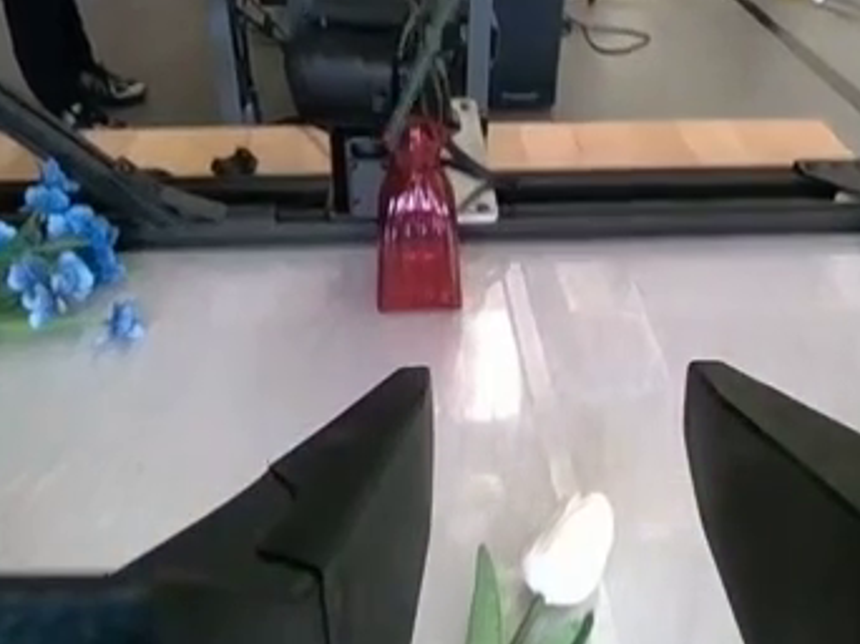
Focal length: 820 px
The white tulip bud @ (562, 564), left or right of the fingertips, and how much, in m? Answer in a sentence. The side-to-side move that centers the gripper on the white tulip bud @ (562, 564) is 0.029 metres to the right.
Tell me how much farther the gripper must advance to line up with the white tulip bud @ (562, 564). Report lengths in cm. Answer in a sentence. The forward distance from the fingertips along the gripper's pointing direction to the white tulip bud @ (562, 564) is 18.1 centimetres.
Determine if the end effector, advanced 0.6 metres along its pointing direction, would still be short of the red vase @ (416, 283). Nope
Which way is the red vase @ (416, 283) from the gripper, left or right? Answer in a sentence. Relative to the end effector, the red vase @ (416, 283) falls on the left.
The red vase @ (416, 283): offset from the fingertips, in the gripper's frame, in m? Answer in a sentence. The hand-frame displacement from the fingertips to the red vase @ (416, 283) is 0.044 metres to the left, 0.129 metres down and 0.372 metres forward.
